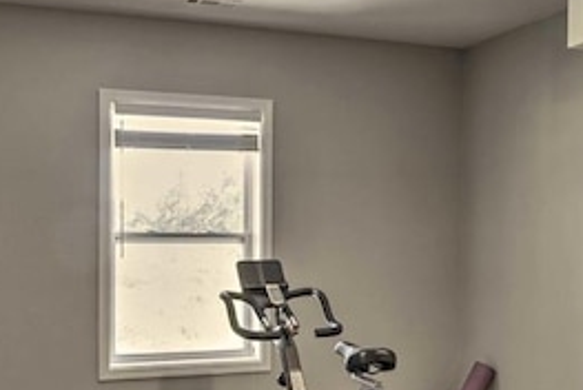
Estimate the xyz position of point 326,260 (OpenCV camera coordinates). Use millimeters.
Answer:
(213, 406, 4879)

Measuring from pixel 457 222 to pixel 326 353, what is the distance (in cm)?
124

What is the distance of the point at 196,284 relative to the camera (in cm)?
467

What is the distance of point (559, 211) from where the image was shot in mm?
4475

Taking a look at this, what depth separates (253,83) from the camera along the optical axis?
15.6 feet

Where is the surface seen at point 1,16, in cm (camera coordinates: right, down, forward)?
(-156, -95, 422)

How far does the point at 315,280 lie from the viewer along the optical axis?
4.84 metres

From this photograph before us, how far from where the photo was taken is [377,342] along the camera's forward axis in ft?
16.4

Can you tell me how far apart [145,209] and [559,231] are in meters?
2.33

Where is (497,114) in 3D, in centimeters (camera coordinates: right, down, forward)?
(126, -49, 498)

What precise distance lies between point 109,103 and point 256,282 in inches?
62.2

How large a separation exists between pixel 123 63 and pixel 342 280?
1.85 metres

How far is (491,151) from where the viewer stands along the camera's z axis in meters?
5.03

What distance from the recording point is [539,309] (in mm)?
4574

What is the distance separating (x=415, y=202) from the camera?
16.9 ft

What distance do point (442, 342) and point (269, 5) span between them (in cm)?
241

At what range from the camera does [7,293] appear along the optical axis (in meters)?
4.17

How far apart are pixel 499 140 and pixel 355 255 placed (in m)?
1.13
